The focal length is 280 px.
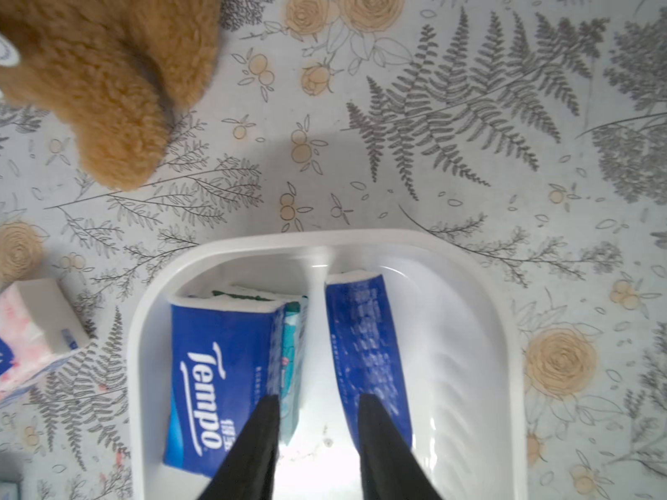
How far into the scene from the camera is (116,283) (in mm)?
183

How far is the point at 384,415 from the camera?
8.2 centimetres

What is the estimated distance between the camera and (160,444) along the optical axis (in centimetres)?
12.0

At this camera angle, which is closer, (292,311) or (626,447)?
(292,311)

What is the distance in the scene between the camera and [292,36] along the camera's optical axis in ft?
0.580

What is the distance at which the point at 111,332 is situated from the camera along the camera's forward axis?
184 millimetres

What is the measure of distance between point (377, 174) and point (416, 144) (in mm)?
29

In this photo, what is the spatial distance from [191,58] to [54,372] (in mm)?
218

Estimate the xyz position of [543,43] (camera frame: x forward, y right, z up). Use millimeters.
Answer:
(173, 124, 114)

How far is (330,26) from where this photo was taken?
17.6 cm

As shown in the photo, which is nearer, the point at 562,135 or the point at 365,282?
the point at 365,282

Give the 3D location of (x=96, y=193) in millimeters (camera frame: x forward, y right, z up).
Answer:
(182, -163, 36)

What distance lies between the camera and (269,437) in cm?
7.8

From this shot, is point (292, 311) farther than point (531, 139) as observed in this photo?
No

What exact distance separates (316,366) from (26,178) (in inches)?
9.25

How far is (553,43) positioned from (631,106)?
56 millimetres

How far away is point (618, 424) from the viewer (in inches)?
6.94
